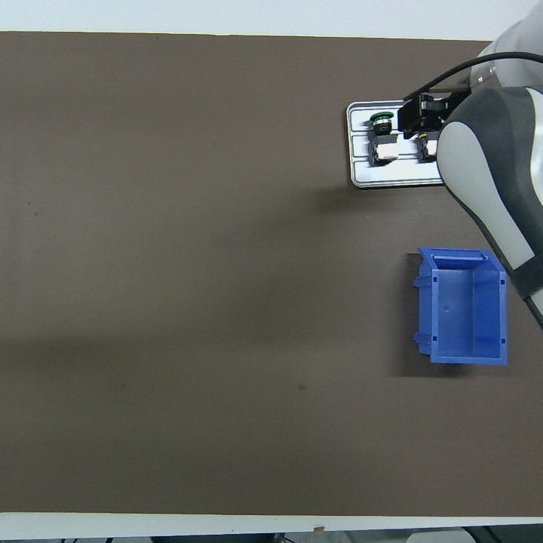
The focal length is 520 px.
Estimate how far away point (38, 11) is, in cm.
89.1
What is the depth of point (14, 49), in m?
0.880
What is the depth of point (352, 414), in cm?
83.8
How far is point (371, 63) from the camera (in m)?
0.883
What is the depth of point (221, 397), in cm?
83.7
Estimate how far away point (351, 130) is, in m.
0.875
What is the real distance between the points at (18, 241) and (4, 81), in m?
0.277
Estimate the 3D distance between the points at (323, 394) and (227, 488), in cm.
21.5
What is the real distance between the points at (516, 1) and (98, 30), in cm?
72.7
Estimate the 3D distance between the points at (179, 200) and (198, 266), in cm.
11.6
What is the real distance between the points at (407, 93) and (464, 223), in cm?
24.2
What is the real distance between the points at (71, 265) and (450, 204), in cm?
63.7
